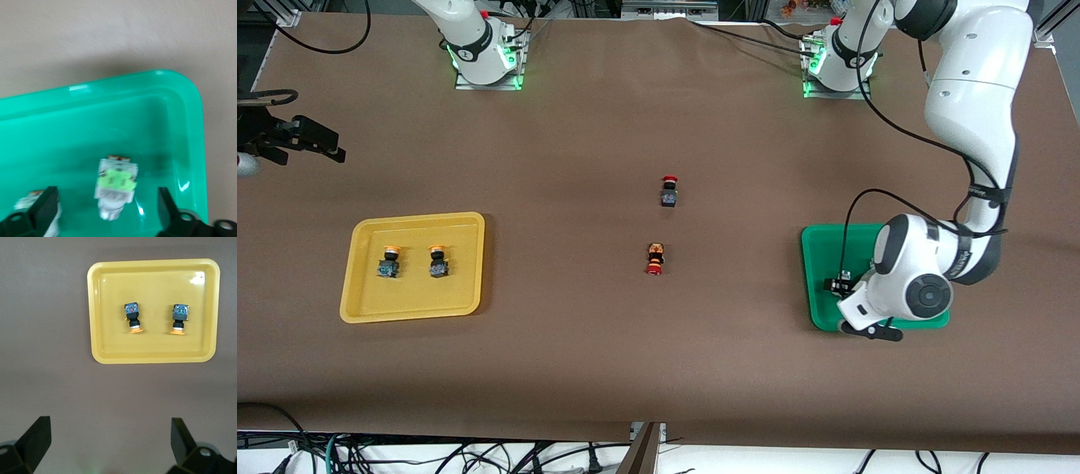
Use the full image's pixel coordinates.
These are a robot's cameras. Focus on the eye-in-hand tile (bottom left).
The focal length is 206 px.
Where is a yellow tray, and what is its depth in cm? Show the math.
Location: (152, 357)
Endpoints: (89, 312), (218, 310)
Size in the image = √((218 − 89)² + (312 − 310)²) = 129 px
True size ≈ 33.5 cm
Depth = focal length × true size / size in the image = 206 × 33.5 / 129 = 53.5 cm
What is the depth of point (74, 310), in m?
0.567
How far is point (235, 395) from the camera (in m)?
0.592
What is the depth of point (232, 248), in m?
0.519
